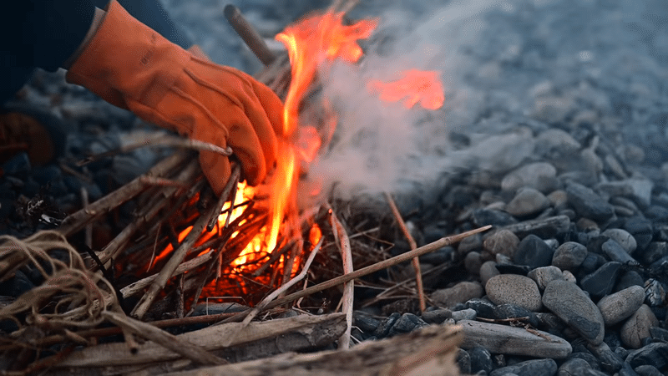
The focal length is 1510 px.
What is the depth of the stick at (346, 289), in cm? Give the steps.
Edges: (335, 213), (345, 349)
Physical size ≈ 15.8 cm
Size in the image = √((345 - 335)² + (349 - 213)²) = 136 px
Distance from the camera = focal length · physical size / size in the image = 1510 · 15.8 / 136 = 175.4 cm
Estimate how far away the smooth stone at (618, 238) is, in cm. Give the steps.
Edges: (606, 229), (635, 250)
Physical size ≈ 4.3 cm
Size in the image = √((635 - 606)² + (250 - 229)²) = 36 px
Distance from the camera = focal length · physical size / size in the image = 1510 · 4.3 / 36 = 180.4 cm
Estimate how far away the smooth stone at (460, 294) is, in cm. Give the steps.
Edges: (432, 302), (481, 285)
Physical size ≈ 6.2 cm
Size in the image = √((481 - 432)² + (302 - 285)²) = 52 px
Distance from the camera = focal length · physical size / size in the image = 1510 · 6.2 / 52 = 180.0 cm
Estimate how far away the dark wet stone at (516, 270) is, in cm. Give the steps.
Edges: (495, 266), (531, 269)
Physical size ≈ 4.3 cm
Size in the image = √((531 - 495)² + (269 - 266)²) = 36 px
Distance from the camera = focal length · physical size / size in the image = 1510 · 4.3 / 36 = 180.4 cm
